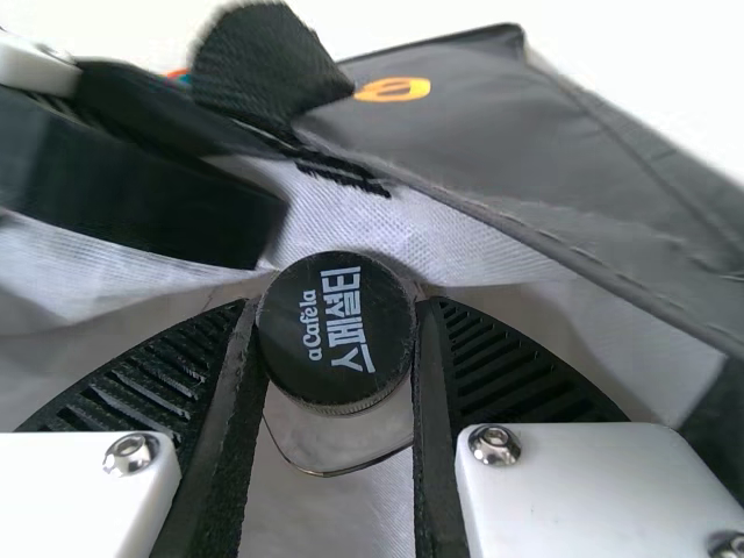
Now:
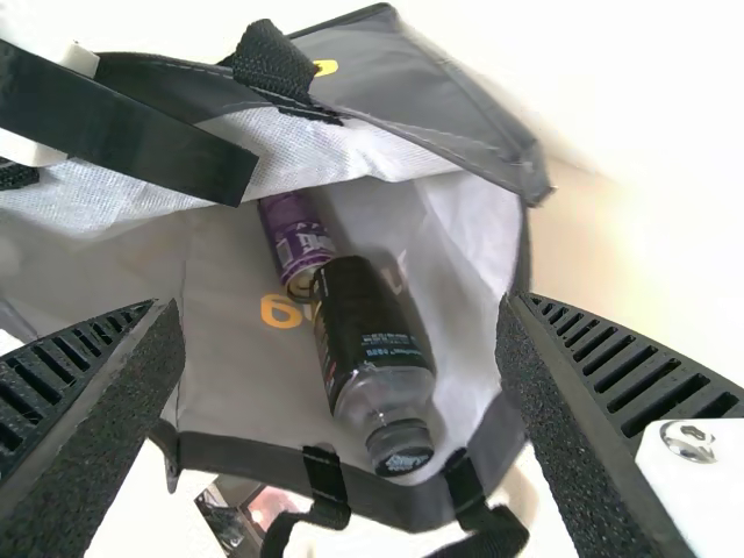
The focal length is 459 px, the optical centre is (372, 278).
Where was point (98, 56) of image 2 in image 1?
[74, 66]
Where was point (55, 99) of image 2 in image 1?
out of view
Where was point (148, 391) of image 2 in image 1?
on the gripper
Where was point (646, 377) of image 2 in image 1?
on the gripper
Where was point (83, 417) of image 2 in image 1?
on the gripper
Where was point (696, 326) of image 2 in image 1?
out of view
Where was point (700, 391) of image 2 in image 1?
on the gripper
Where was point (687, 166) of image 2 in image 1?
out of view
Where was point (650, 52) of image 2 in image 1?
out of view
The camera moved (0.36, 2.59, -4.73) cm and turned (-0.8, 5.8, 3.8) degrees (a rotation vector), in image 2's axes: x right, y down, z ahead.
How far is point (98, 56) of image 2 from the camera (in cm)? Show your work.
Same point in image 1: (74, 66)
Lens distortion: small
Corrected for the turn = (74, 66) rotated by (0.8, -5.8, -3.8) degrees = (-15, 65)
Parallax in x = -15 - 98 = -113 px
Pixels from centre = -15 - 372 = -387 px
Depth = (focal length * move right - pixels from centre * move ahead) / parallax = (459 * 0.36 - (-387) * (-4.73)) / (-113) = (165.24 - 1830.51) / (-113) = -1665.27 / (-113) = 14.7 cm
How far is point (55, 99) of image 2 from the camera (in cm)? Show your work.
Same point in image 1: out of view, so can't triangulate
Depth: about 13.0 cm
